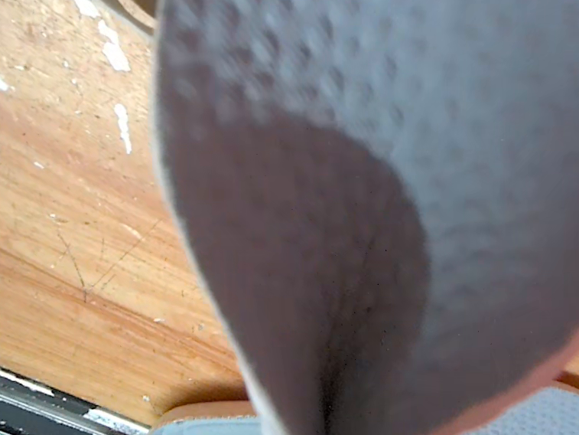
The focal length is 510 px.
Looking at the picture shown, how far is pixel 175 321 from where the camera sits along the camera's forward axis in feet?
0.825

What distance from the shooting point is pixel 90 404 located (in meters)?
0.294

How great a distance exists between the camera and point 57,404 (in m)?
0.294

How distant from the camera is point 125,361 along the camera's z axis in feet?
0.879

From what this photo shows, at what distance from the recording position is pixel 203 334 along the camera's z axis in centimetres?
25.6

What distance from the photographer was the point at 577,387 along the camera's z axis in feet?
0.887

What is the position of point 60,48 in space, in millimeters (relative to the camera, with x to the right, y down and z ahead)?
(-77, -54, 176)

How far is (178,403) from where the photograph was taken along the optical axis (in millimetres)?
287

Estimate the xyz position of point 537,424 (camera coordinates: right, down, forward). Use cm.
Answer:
(13.4, 10.2, 27.9)

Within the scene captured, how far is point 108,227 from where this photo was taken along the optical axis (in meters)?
0.220

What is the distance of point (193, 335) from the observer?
25.7 cm
